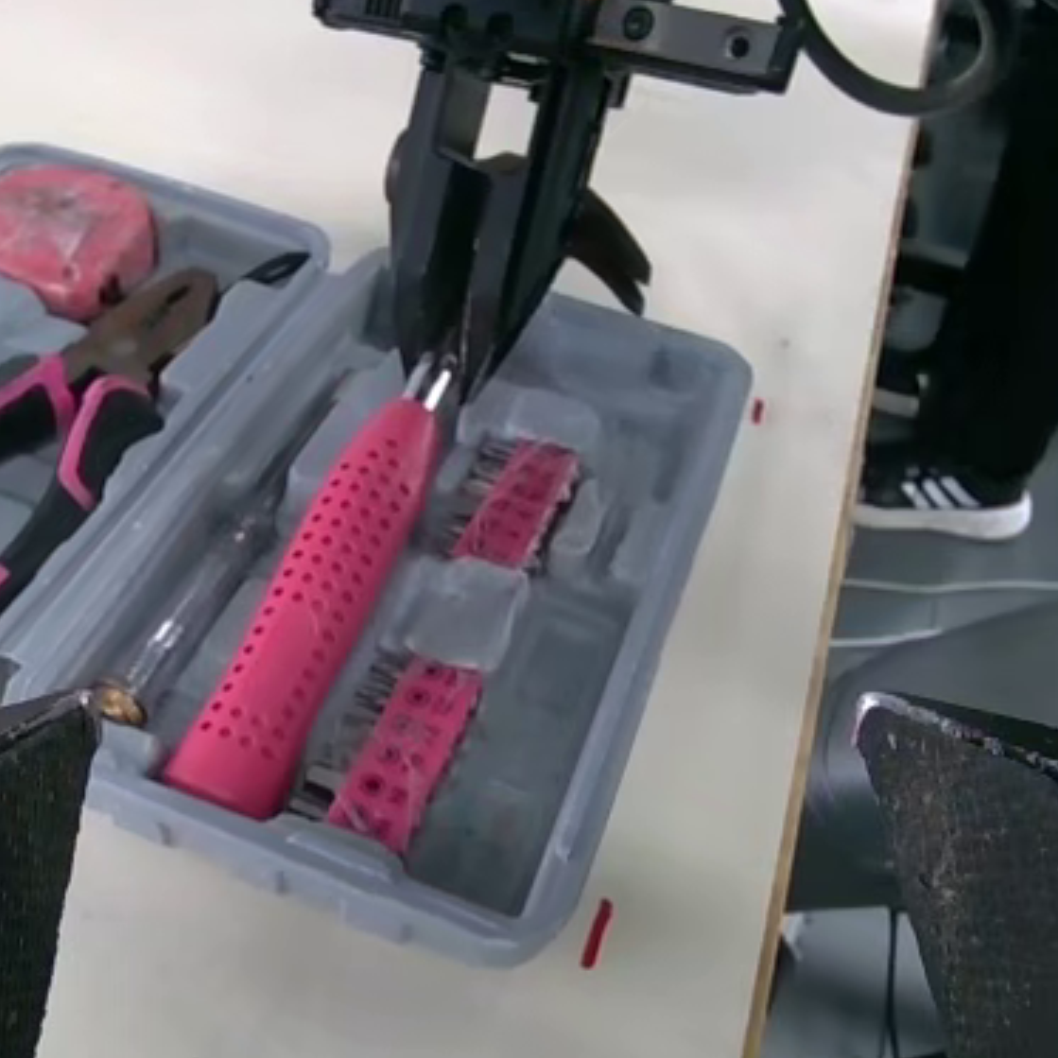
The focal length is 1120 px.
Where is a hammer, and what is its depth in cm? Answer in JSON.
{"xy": [316, 577], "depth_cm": 24.4}
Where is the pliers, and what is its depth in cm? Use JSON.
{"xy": [97, 449], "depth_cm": 27.5}
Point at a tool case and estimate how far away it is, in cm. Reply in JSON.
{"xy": [316, 860], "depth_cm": 20.5}
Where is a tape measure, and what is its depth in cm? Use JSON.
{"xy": [38, 228], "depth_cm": 32.4}
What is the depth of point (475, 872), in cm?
22.0
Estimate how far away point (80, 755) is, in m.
0.098
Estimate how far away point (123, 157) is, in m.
0.384
